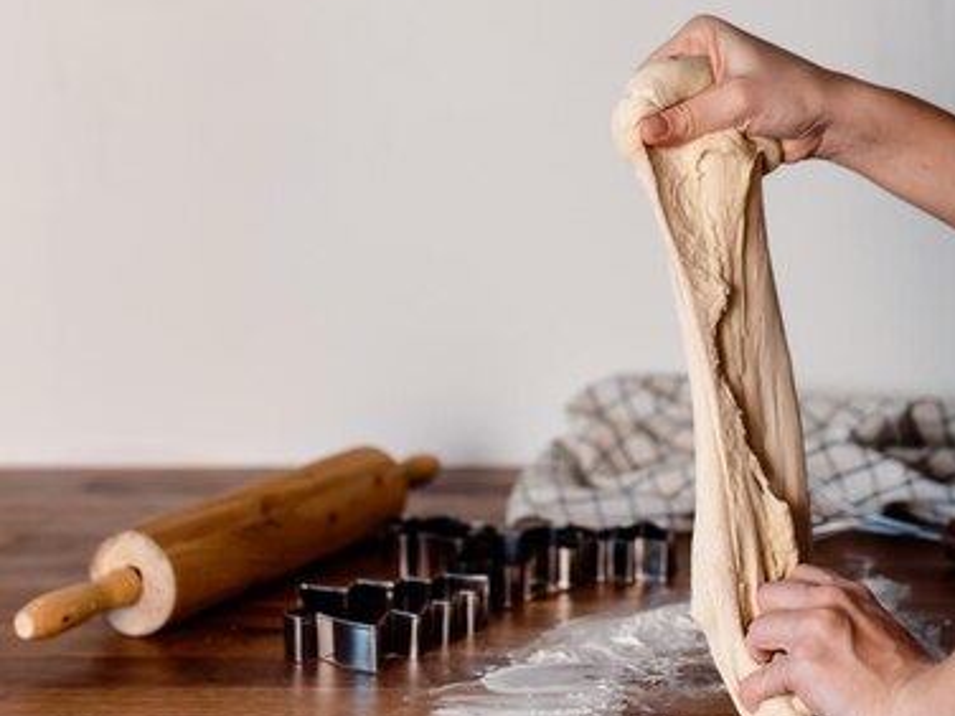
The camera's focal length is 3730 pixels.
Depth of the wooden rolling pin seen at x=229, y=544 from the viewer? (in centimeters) 218.1
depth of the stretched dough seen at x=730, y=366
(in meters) 1.970
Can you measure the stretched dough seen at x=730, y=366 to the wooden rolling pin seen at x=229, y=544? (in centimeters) 36.4
